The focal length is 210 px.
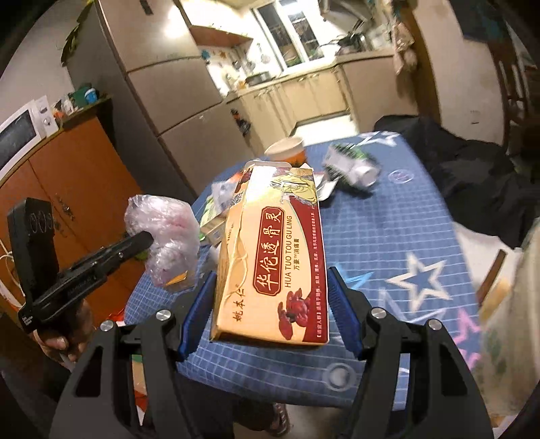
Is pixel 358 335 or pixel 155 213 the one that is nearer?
pixel 358 335

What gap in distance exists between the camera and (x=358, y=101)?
1.210 metres

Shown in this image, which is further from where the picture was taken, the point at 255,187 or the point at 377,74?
the point at 377,74

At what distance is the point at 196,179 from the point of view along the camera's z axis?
2.928ft

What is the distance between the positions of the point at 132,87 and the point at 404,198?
980 mm

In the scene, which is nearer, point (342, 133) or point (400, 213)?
point (400, 213)

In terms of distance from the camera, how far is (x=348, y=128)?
81.95 inches

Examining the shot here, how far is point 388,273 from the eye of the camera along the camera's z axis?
200mm

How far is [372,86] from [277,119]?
120.9 centimetres

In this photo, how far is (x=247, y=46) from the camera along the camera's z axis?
7.790 feet

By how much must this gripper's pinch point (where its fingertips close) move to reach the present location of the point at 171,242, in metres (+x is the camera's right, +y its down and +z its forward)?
(-0.096, -0.018, 0.047)

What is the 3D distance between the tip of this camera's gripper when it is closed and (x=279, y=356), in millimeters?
112

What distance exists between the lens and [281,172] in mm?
170

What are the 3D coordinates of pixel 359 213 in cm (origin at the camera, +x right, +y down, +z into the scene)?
(12.8, -1.4, 28.9)

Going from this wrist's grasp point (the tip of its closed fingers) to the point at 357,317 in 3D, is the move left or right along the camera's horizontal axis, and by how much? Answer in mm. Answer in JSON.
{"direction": "right", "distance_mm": 34}

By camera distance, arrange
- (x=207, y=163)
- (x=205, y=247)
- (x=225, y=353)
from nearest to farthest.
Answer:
(x=225, y=353)
(x=205, y=247)
(x=207, y=163)

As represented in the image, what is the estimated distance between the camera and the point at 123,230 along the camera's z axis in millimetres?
745

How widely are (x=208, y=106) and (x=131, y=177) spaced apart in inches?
21.70

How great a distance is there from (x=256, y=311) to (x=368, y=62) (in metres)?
1.580

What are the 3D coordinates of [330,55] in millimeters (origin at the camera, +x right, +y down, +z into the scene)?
(893, -2585, 2329)

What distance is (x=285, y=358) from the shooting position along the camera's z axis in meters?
0.176

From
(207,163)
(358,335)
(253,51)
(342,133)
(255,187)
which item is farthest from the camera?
(253,51)

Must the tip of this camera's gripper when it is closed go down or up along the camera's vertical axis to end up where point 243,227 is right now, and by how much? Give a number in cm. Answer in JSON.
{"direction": "up", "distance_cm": 3.4}

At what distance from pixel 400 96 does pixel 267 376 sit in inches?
65.88

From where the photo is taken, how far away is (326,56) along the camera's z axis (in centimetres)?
236.4

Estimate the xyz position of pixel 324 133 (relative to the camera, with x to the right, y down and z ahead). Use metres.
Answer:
(0.603, -1.051, 2.222)

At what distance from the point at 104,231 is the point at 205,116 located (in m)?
0.747
